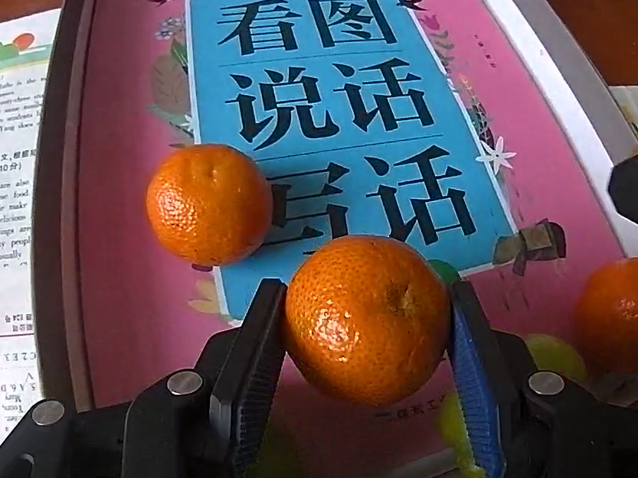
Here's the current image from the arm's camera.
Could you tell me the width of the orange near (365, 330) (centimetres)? Close to 4 centimetres.
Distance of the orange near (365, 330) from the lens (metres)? The orange near (365, 330) sits about 0.10 metres away.
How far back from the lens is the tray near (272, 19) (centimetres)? Roughly 21 centimetres.
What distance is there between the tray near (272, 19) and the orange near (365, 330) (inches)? It comes to 7 inches.
